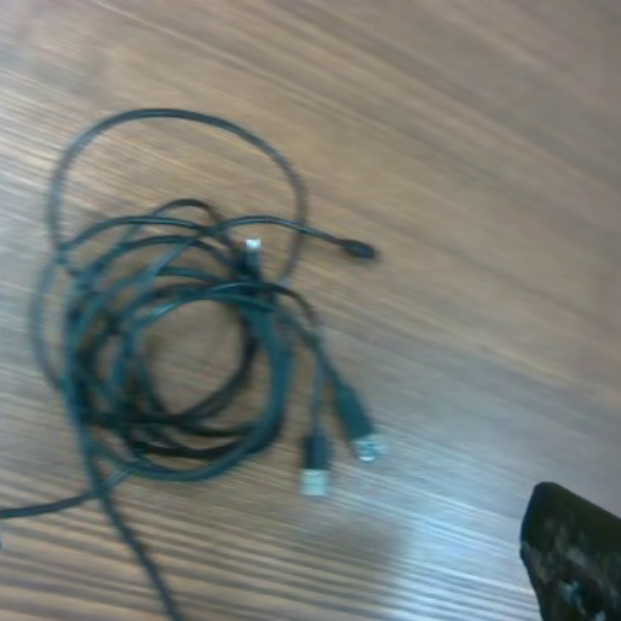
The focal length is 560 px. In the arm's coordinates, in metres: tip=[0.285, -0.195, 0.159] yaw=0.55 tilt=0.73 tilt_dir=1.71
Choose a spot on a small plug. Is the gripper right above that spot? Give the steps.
Small plug: pixel (316, 445)
Where the gripper would land: (133, 456)
Gap right in the picture ≈ 0.091 m
Gap up in the picture ≈ 0.005 m
Picture right, in the arm's axes = (cos(yaw), sin(yaw)) = (cos(0.55), sin(0.55)) = (0.853, 0.523)
Picture up, in the arm's axes = (-sin(yaw), cos(yaw)) = (-0.523, 0.853)
Move = gap right * picture right + gap up * picture up = 0.091 * (0.853, 0.523) + 0.005 * (-0.523, 0.853) = (0.075, 0.052) m
New position = tip + move = (0.285, -0.195) + (0.075, 0.052) = (0.360, -0.143) m
Length of the move = sqrt(0.075^2 + 0.052^2) = 0.091 m
Lined up (within 0.02 m)? 0.091 >= 0.02, so no
